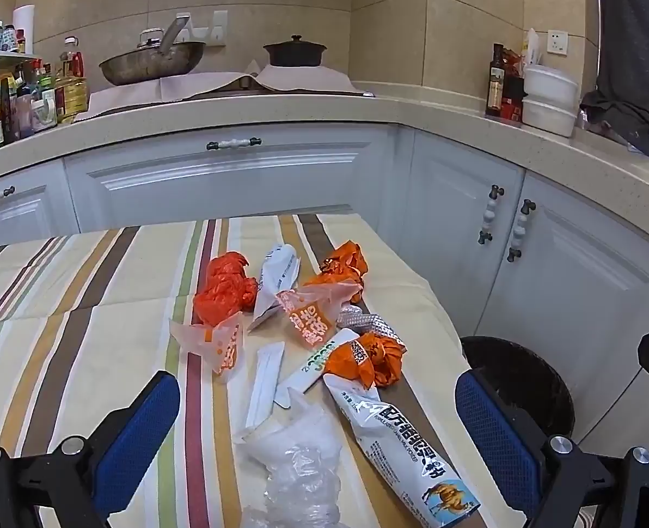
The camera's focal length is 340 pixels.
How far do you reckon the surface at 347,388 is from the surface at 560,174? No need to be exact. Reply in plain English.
Somewhere around 44 centimeters.

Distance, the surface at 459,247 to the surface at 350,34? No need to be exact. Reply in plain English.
~101 centimeters

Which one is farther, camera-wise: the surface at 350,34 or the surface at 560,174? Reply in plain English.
The surface at 350,34 is deeper.

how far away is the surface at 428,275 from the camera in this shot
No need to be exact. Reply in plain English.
About 81 centimeters.

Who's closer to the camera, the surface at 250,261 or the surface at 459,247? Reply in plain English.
I'd say the surface at 250,261.

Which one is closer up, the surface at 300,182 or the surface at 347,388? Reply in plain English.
The surface at 347,388 is nearer the lens.

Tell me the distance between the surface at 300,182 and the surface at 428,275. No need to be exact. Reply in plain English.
Best guess: 39 centimeters.

